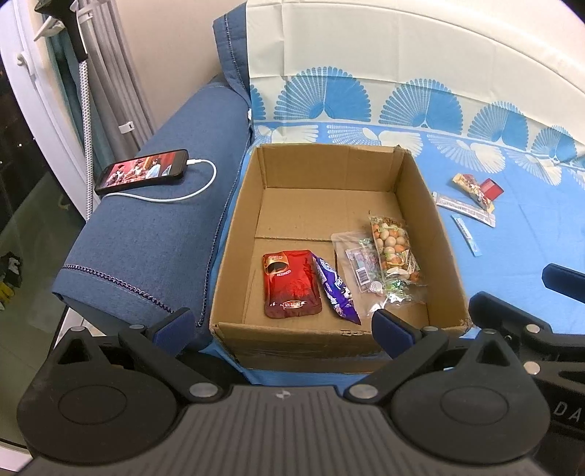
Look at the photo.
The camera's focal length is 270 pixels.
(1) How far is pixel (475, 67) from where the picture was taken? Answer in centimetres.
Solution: 50 centimetres
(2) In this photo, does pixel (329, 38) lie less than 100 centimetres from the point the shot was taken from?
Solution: yes
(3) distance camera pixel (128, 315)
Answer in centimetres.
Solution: 26 centimetres
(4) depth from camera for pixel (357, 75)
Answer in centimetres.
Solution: 59 centimetres
